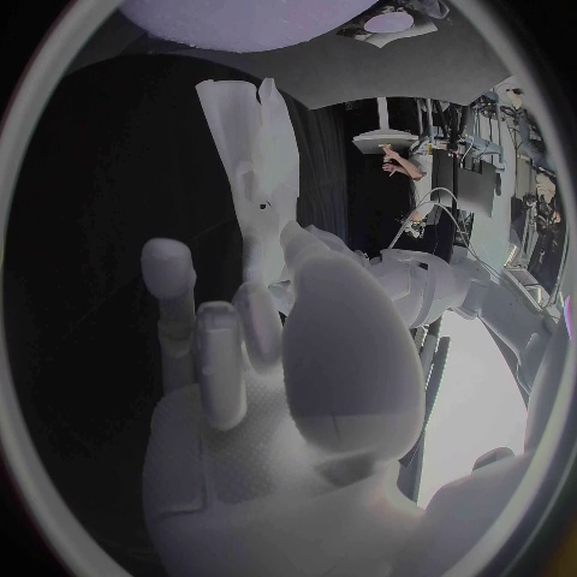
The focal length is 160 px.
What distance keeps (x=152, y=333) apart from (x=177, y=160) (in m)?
0.462

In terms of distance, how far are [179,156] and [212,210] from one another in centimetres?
20.7

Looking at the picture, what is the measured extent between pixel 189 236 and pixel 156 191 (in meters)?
0.168

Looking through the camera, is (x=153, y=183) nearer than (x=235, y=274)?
Yes

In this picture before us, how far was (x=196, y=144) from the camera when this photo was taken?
0.446 m

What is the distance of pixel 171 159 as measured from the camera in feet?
1.262

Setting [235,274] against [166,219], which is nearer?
[166,219]

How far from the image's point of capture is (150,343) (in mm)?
410

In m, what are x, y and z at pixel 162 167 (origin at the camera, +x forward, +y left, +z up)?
(0.369, 0.377, 0.301)

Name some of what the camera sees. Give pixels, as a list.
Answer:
- mask (255,150)

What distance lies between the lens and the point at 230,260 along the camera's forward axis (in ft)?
2.242

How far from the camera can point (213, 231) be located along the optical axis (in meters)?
0.588

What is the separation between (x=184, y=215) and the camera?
47.2 cm

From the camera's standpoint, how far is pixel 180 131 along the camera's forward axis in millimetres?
382

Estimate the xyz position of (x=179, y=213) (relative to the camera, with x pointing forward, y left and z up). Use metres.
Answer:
(0.456, 0.348, 0.200)

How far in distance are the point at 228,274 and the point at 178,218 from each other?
0.294 meters

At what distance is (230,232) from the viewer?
0.663 metres
